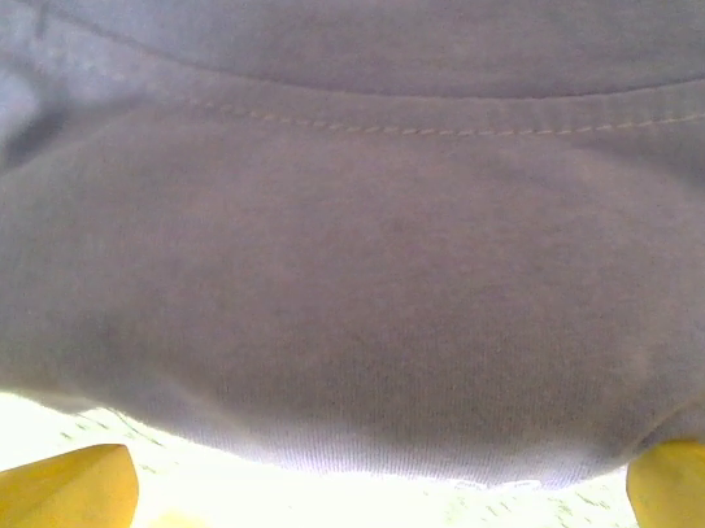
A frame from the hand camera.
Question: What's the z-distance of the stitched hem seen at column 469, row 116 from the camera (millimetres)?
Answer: The camera is 124 millimetres from the stitched hem seen at column 469, row 116.

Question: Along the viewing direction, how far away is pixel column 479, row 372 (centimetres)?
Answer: Close to 10.9 centimetres.

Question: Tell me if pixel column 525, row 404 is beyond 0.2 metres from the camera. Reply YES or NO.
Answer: NO

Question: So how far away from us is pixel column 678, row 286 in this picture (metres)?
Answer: The depth is 0.111 metres.

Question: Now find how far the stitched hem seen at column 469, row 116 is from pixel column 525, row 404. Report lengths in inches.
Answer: ~2.7 inches

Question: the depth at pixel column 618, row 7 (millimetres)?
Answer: It's 118 millimetres away.

